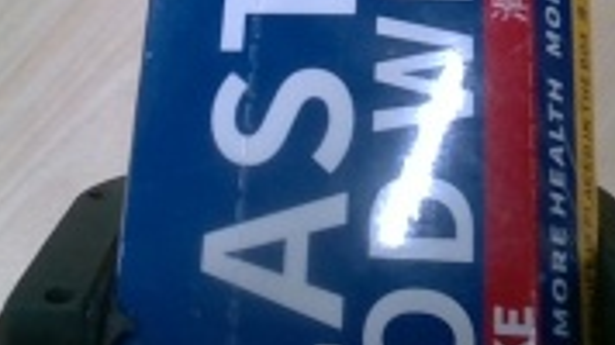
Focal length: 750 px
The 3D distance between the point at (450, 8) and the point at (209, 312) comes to 4.1 cm.
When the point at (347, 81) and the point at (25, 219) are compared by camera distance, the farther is the point at (25, 219).
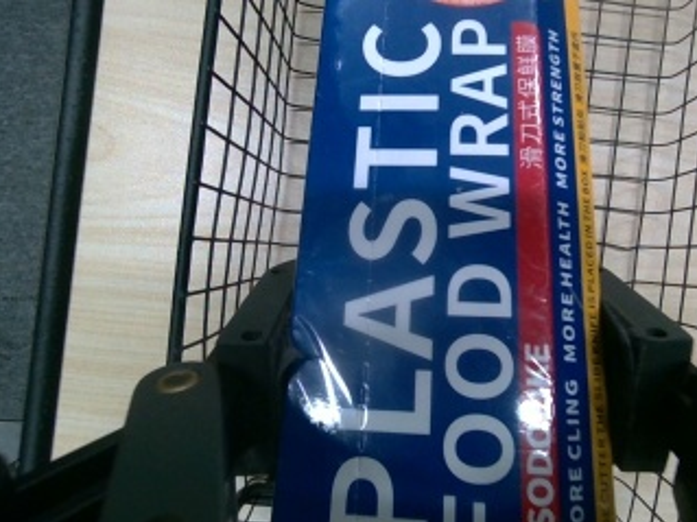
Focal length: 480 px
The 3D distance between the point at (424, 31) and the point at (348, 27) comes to 1.3 cm.
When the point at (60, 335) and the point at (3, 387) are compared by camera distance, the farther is the point at (3, 387).
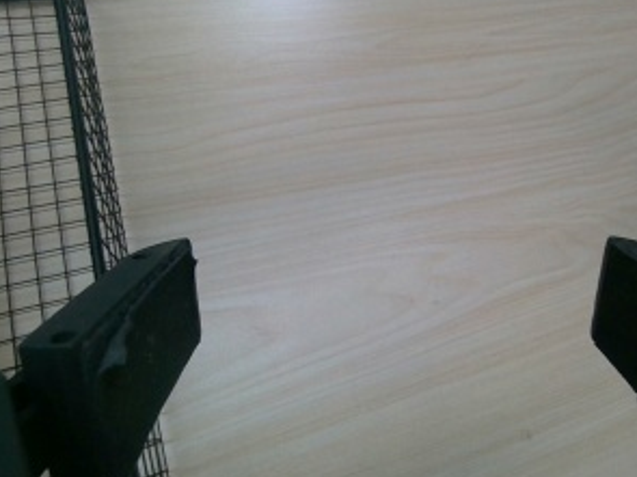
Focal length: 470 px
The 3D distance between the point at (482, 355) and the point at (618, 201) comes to 16.2 cm.
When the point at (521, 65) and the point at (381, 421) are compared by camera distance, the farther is the point at (521, 65).
